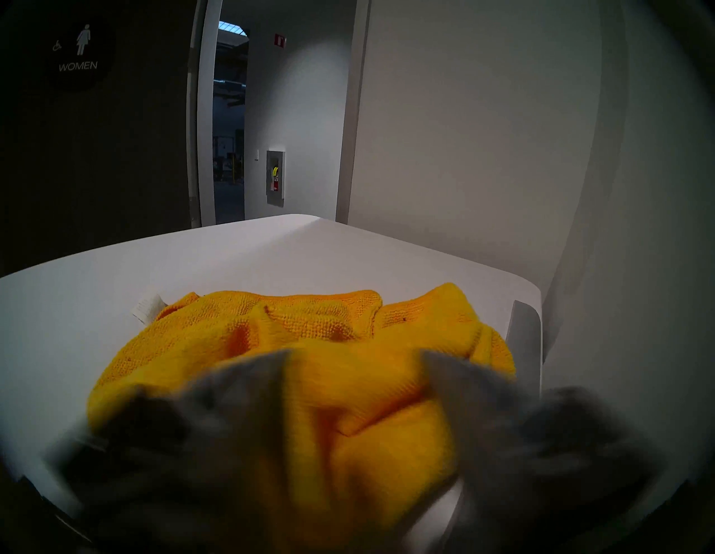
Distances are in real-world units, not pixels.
point-to-point distance the spot at pixel (455, 147)–the spot at pixel (326, 379): 0.487 meters
lens-to-spot at pixel (326, 379) distance: 0.097 meters
closer to viewer the spot at pixel (455, 147) vs the spot at pixel (316, 411): the spot at pixel (316, 411)
camera range to the spot at pixel (496, 123): 0.409 meters
the spot at pixel (397, 63) minus the spot at pixel (544, 201) depth: 0.074 meters
viewer distance to the spot at pixel (138, 281): 0.239 meters
